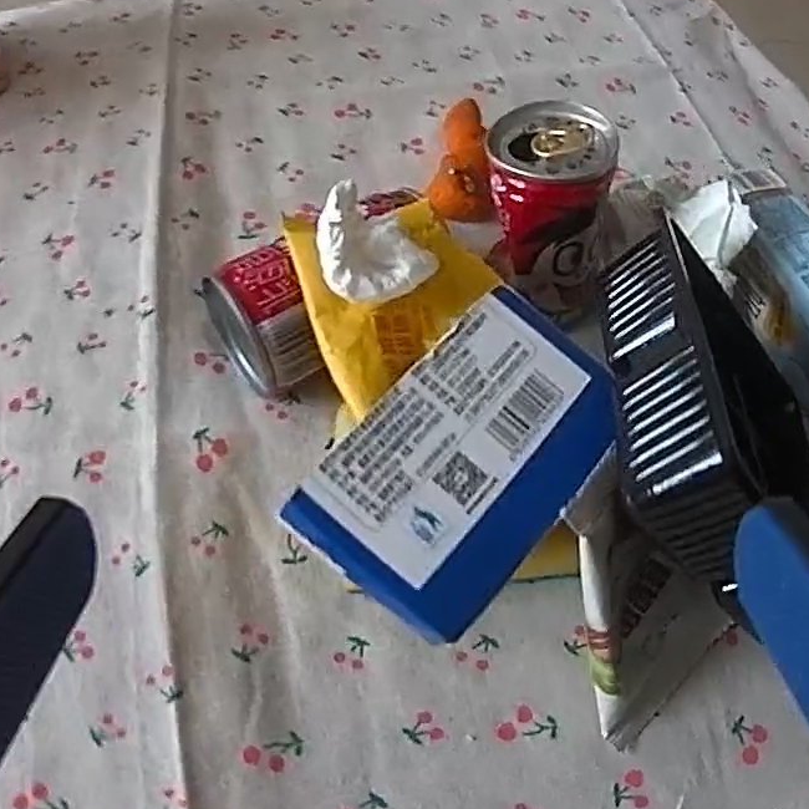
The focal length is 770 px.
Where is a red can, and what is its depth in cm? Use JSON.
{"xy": [551, 151], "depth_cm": 26.5}
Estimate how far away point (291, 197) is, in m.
0.351
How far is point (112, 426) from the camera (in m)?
0.264
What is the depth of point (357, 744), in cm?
20.4
